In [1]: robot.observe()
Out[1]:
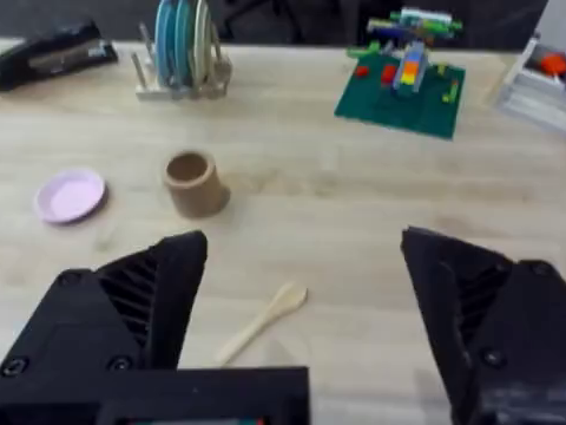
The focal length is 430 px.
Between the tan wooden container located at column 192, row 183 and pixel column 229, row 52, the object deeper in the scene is pixel column 229, row 52.
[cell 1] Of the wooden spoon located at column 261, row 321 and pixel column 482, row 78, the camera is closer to the wooden spoon located at column 261, row 321.
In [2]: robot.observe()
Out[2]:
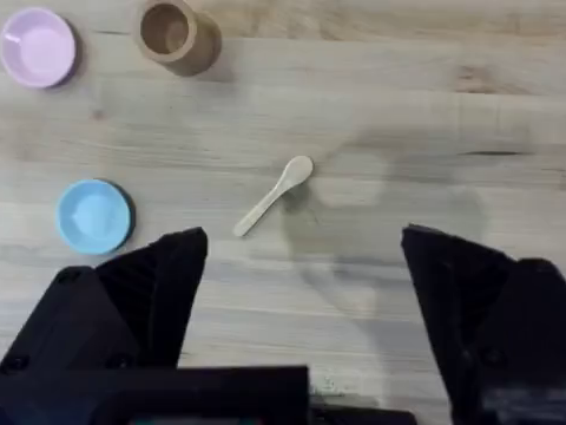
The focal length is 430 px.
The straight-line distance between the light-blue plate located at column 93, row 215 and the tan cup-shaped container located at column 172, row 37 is 20 centimeters.
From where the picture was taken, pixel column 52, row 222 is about 47 centimeters away.
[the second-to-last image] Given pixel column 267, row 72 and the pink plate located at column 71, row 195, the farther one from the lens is pixel column 267, row 72.
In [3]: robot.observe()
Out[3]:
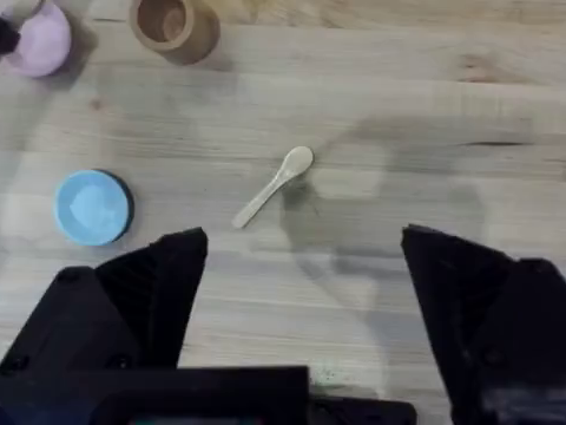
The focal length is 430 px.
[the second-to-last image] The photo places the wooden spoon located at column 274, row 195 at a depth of 44 centimeters.
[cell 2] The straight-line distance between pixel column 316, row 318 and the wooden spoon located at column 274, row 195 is 14 centimeters.
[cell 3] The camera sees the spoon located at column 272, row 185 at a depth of 44 centimeters.
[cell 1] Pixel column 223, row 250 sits 47 centimeters from the camera.
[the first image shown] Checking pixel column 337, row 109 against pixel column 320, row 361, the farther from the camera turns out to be pixel column 337, row 109.
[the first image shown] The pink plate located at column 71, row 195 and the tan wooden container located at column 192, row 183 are 17 centimeters apart.
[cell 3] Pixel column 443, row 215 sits 43 centimeters from the camera.
